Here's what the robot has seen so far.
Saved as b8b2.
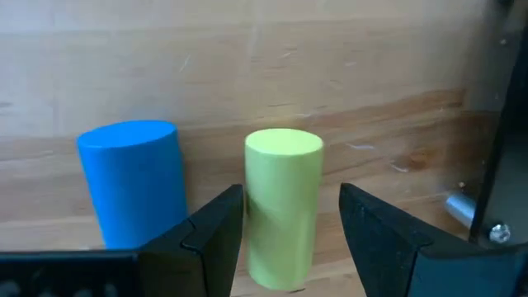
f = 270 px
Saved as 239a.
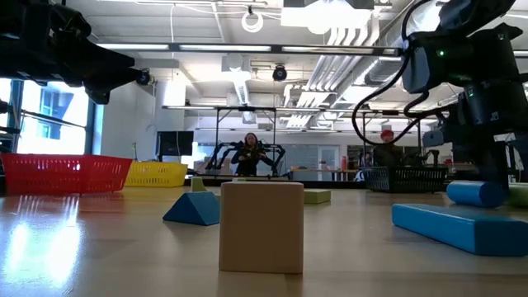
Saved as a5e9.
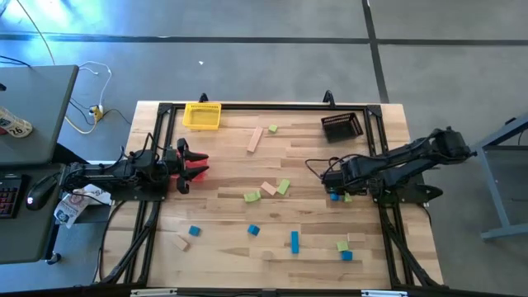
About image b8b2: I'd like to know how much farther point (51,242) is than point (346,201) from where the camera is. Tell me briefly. Around 2.3 cm, I think.
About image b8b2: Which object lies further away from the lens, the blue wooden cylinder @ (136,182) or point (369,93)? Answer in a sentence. That's point (369,93).
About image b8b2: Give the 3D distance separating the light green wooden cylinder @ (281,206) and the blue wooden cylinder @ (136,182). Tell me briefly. 5.1 cm
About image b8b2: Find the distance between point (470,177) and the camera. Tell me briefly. Roughly 14.6 cm from the viewpoint.
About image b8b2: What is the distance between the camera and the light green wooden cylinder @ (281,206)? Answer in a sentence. Its depth is about 9.9 cm.
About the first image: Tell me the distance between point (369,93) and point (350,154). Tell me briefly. Around 3.0 cm.
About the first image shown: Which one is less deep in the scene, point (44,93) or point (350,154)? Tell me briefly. Should be point (44,93).
